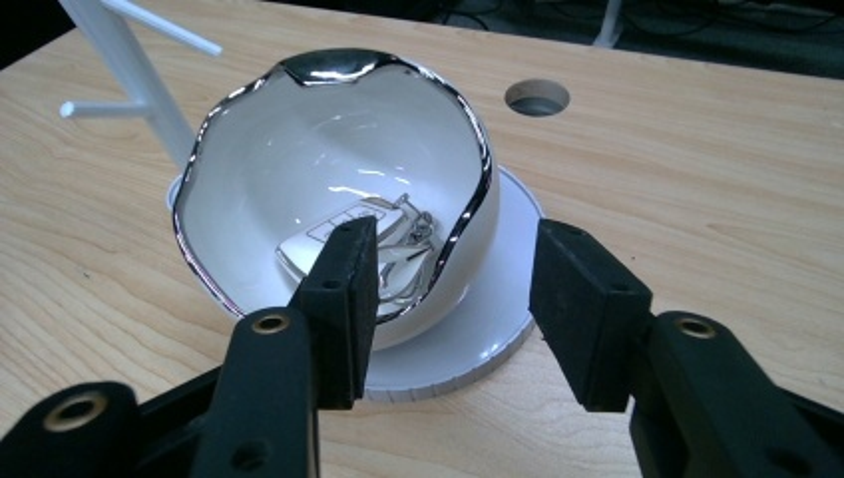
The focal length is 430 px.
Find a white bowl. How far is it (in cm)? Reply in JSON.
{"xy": [349, 128], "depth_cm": 22.1}
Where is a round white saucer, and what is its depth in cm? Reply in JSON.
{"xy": [421, 369], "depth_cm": 19.9}
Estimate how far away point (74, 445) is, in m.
0.050
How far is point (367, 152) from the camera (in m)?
0.228
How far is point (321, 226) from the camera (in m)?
0.232
